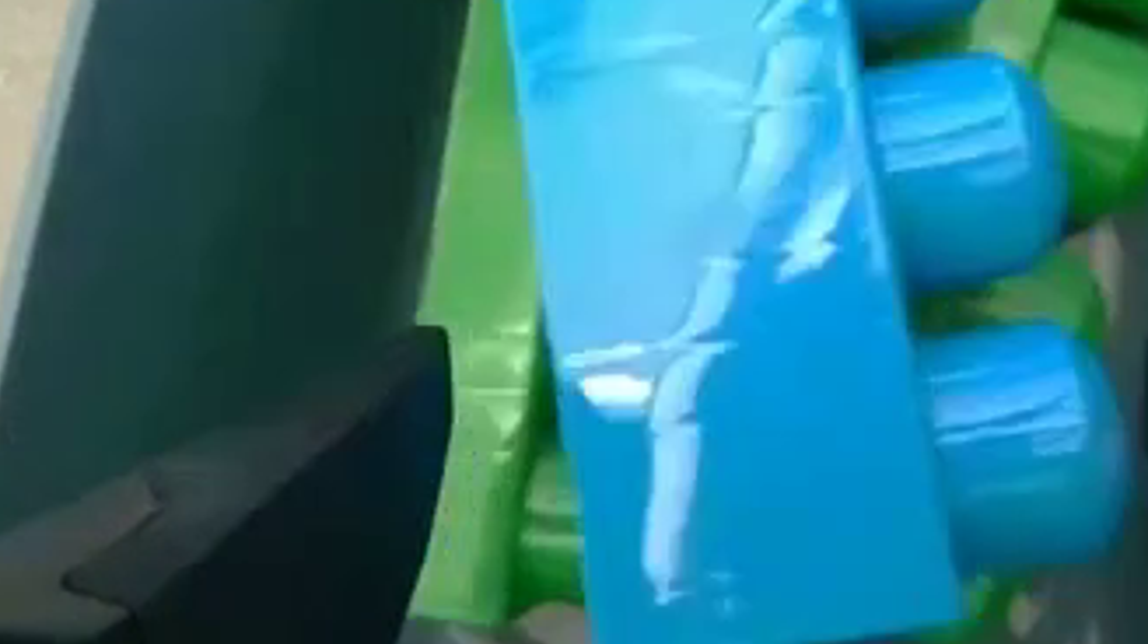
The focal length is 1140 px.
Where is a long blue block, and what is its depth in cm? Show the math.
Position in the image: (810, 432)
Edge pixels: (525, 135), (860, 79)
Span in pixels = sqrt((860 - 525)^2 + (135 - 79)^2) = 340 px
Actual span: about 3.3 cm
Distance = focal length * actual span / span in pixels = 1140 * 3.3 / 340 = 11.1 cm
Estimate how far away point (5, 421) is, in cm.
10.9
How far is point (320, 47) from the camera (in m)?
0.15
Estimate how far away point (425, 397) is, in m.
0.10
